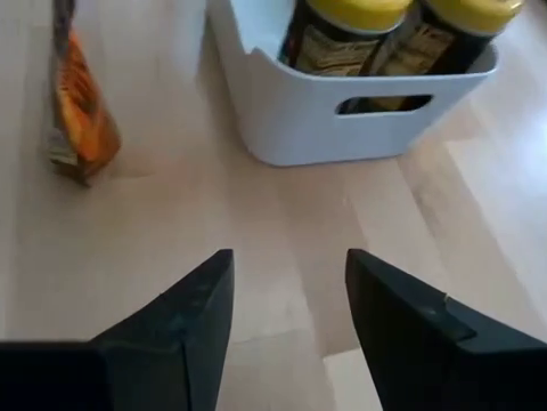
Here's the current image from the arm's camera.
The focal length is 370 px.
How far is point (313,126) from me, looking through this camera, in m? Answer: Looks like 0.197 metres.
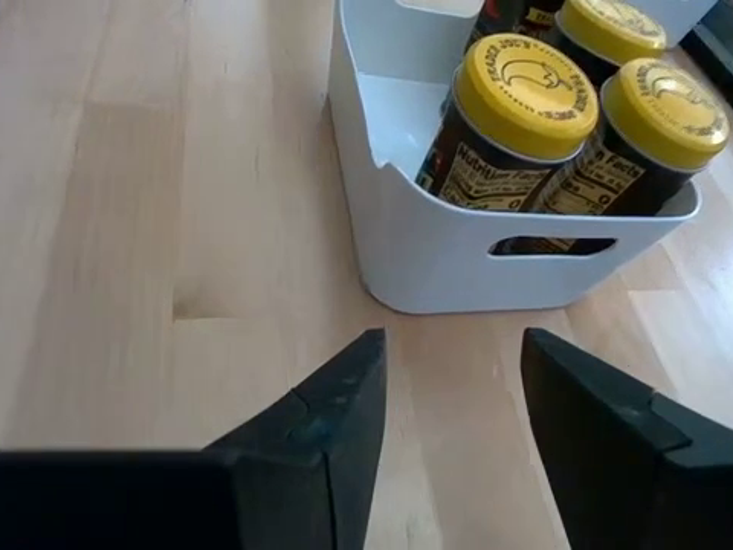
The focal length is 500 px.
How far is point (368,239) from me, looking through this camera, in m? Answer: Looks like 0.216 metres.
